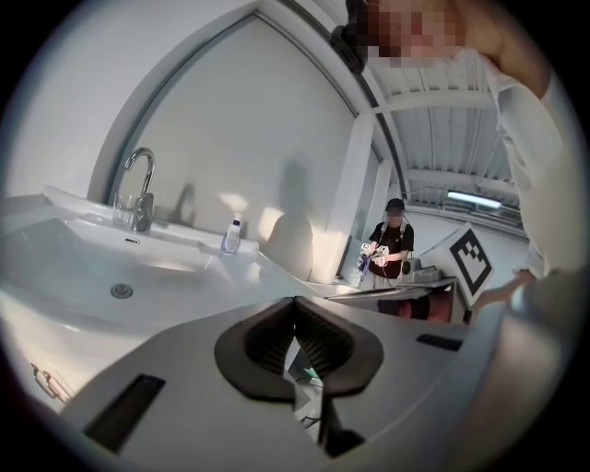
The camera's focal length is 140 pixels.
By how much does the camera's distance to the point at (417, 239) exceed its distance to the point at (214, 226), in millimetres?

2201 mm

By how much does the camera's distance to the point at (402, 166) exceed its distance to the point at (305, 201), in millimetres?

920 mm

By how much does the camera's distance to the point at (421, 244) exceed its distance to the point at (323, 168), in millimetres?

1663 mm

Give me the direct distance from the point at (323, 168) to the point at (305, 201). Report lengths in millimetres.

357 mm

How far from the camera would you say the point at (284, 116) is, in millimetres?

784 mm

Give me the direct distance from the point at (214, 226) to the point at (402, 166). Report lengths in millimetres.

2982 mm

